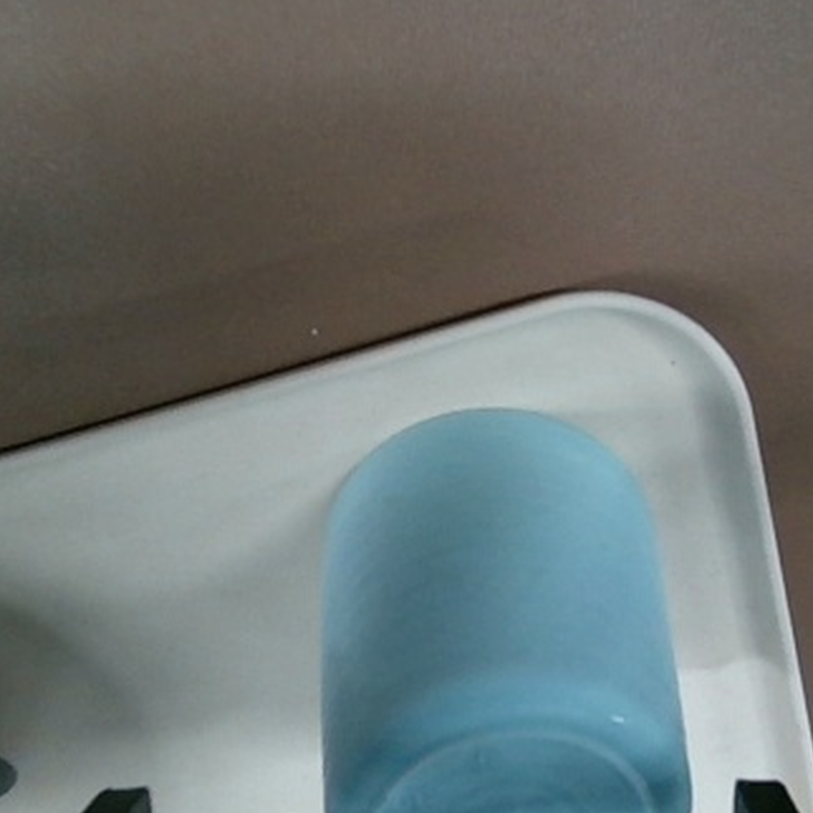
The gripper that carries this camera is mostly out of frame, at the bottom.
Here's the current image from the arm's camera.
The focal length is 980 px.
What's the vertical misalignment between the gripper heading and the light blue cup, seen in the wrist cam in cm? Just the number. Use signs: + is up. +1.9
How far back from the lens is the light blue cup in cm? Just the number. 13.9
